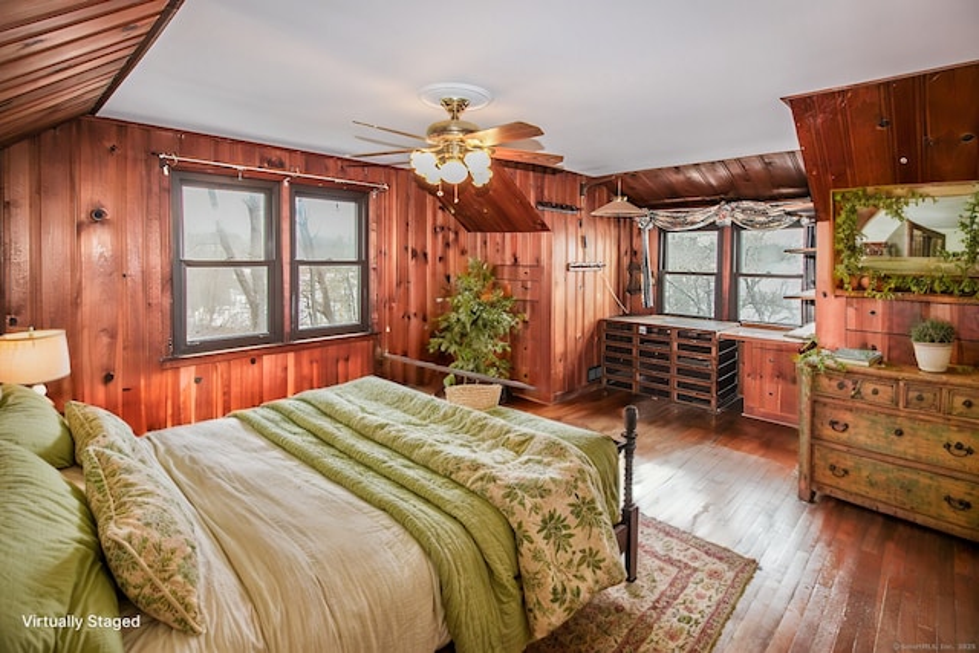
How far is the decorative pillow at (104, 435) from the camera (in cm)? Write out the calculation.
Opposite edges: (70, 434), (135, 434)
Physical size: about 24.3 cm
Size in the image = 135 - 70 = 65 px
Focal length: about 550 px
Distance from the camera = focal length * physical size / size in the image = 550 * 24.3 / 65 = 205.6 cm
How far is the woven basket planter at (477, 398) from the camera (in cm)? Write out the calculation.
Opposite edges: (445, 396), (500, 397)
Physical size: about 35.1 cm
Size in the image = sqrt((500 - 445)^2 + (397 - 396)^2) = 55 px
Distance from the camera = focal length * physical size / size in the image = 550 * 35.1 / 55 = 351.0 cm
